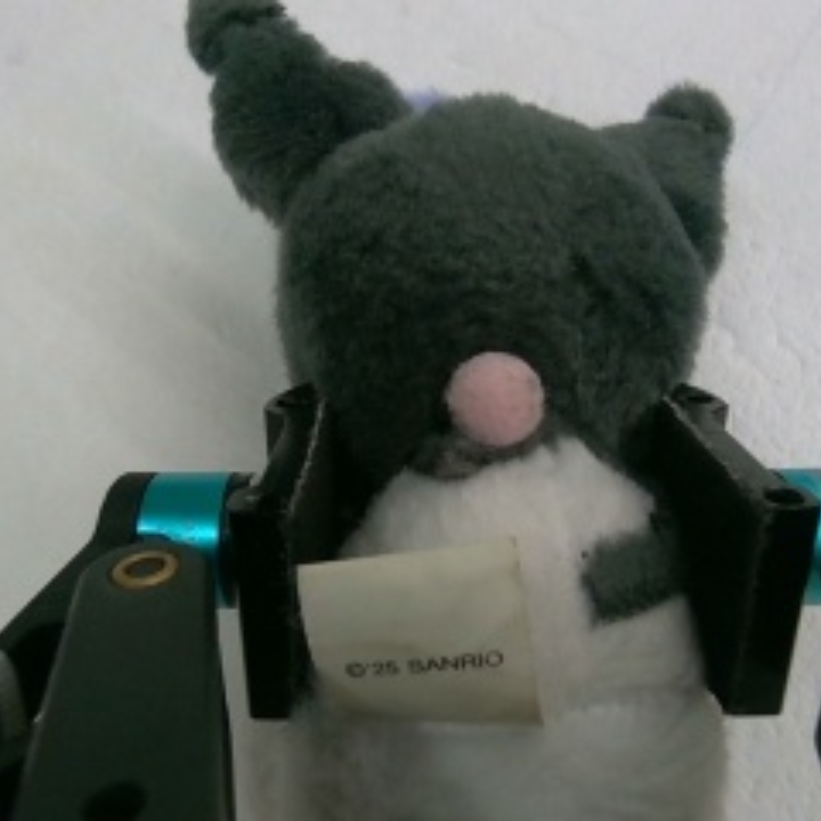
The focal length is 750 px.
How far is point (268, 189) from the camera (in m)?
0.090
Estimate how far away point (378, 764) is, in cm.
7.2
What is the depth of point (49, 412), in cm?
13.1
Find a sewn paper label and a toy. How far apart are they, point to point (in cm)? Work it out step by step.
Sewn paper label: pixel (419, 631), depth: about 6.8 cm
Toy: pixel (504, 230), depth: about 7.8 cm
Difference in the image plane: about 4.0 cm
Depth difference = 7.8 - 6.8 = 1.0 cm
Straight-line distance = sqrt(difference in the image plane^2 + depth difference^2) = sqrt(4.0^2 + 1.0^2) = 4.1 cm
